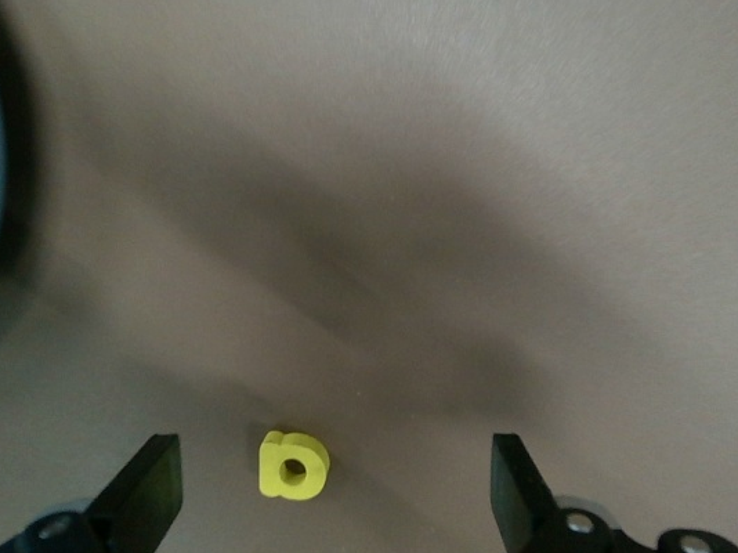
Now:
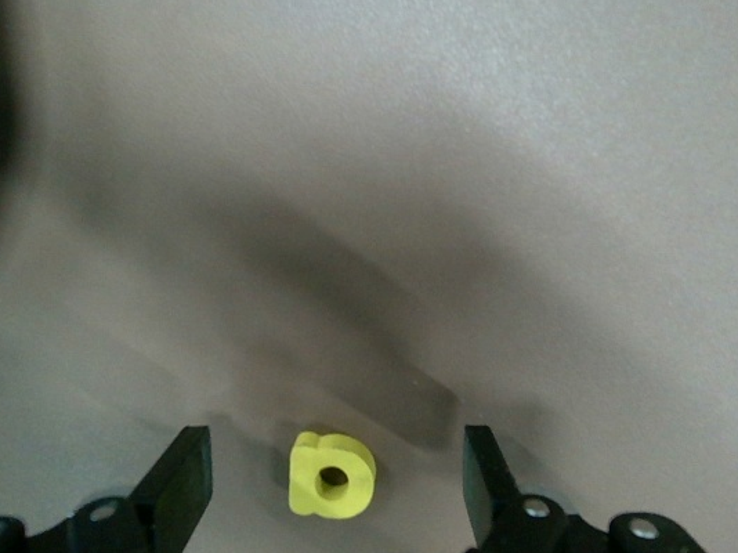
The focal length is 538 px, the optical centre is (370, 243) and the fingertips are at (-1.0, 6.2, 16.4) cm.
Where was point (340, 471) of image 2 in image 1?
[299, 463]
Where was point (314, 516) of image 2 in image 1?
[279, 497]
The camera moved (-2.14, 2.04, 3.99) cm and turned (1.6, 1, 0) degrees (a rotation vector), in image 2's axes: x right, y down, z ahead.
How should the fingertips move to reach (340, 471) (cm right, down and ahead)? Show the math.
In image 1: (299, 463)
Lens distortion: small
Without the rotation = (299, 463) rotated by (-1.6, -1, 0) degrees = (289, 481)
Shift in x = 289 - 340 = -51 px
Pixels from centre = 289 - 370 = -81 px
Depth = (focal length × move right - pixels from centre × move ahead) / shift = (538 × (-2.14) - (-81) × 3.99) / (-51) = (-1151.32 - (-323.19)) / (-51) = -828.13 / (-51) = 16.2 cm
Right of the camera = (x - centre x) × depth / focal length = (340 - 370) × 16.2 / 538 = -0.9 cm
Down from the camera = (y - centre y) × depth / focal length = (471 - 243) × 16.2 / 538 = 6.9 cm
Offset = (right, down, depth) - fingertips = (-0.9, 6.9, 16.2) - (-1.0, 6.2, 16.4) = (0.1, 0.7, -0.2) cm
Is that point where the fingertips would close? yes
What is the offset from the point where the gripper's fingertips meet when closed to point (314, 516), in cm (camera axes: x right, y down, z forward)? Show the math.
In image 1: (279, 497)
Lens distortion: small
Without the rotation = (279, 497) rotated by (-1.6, -1, 0) degrees = (268, 516)
Shift in x = 268 - 314 = -46 px
Pixels from centre = 268 - 370 = -102 px
Depth = (focal length × move right - pixels from centre × move ahead) / shift = (538 × (-2.14) - (-102) × 3.99) / (-46) = (-1151.32 - (-406.98)) / (-46) = -744.34 / (-46) = 16.2 cm
Right of the camera = (x - centre x) × depth / focal length = (314 - 370) × 16.2 / 538 = -1.7 cm
Down from the camera = (y - centre y) × depth / focal length = (516 - 243) × 16.2 / 538 = 8.2 cm
Offset = (right, down, depth) - fingertips = (-1.7, 8.2, 16.2) - (-1.0, 6.2, 16.4) = (-0.7, 2.0, -0.2) cm
Is that point where the fingertips would close? no
